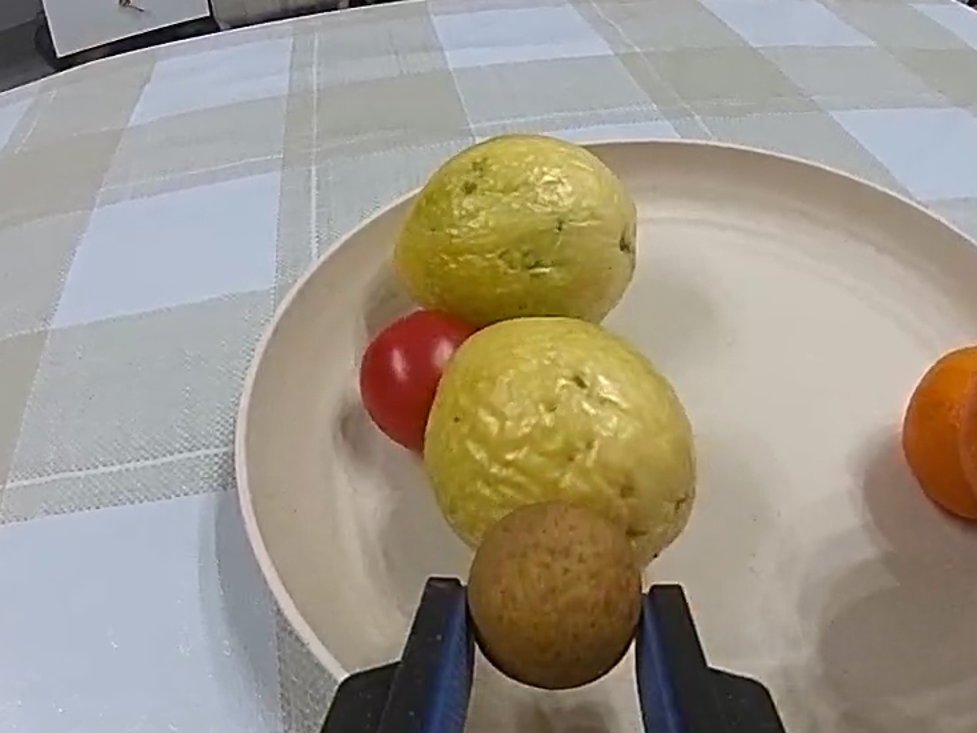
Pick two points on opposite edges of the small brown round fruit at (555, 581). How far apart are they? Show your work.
Actual size ≈ 3.0 cm
Edges: (541, 687), (567, 500)
Apparent size = √((567 − 541)² + (687 − 500)²) = 189 px
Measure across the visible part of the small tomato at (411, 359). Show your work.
Actual size ≈ 3.5 cm
Edges: (381, 431), (431, 312)
Apparent size = √((431 − 381)² + (431 − 312)²) = 129 px
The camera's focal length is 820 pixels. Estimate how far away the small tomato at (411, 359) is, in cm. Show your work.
Distance from the camera = focal length × actual size / apparent size = 820 × 3.5 / 129 = 22.2 cm
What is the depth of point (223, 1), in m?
2.100
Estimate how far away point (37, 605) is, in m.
0.191
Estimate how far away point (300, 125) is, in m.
0.378
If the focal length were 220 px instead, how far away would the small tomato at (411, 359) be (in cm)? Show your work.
Distance from the camera = focal length × actual size / apparent size = 220 × 3.5 / 129 = 6.0 cm
